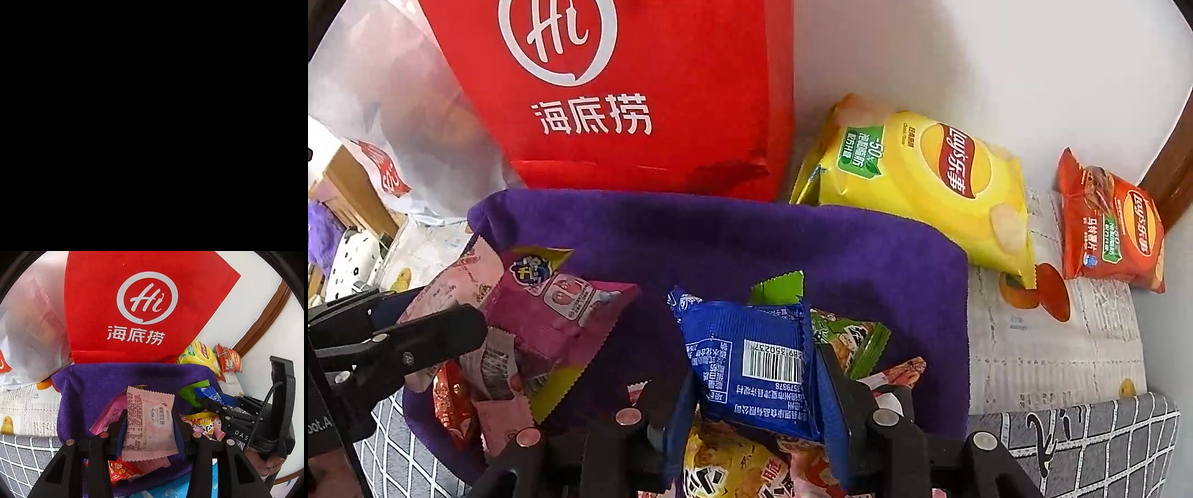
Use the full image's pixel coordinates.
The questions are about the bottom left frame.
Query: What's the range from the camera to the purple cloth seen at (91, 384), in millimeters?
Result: 188
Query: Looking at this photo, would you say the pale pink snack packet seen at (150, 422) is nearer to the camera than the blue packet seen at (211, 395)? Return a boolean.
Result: True
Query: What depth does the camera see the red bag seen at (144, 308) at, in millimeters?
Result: 137
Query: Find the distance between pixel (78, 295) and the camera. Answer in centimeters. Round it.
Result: 9
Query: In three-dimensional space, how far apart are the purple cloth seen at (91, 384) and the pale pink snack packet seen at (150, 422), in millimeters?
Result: 141
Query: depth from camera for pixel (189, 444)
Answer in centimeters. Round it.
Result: 7
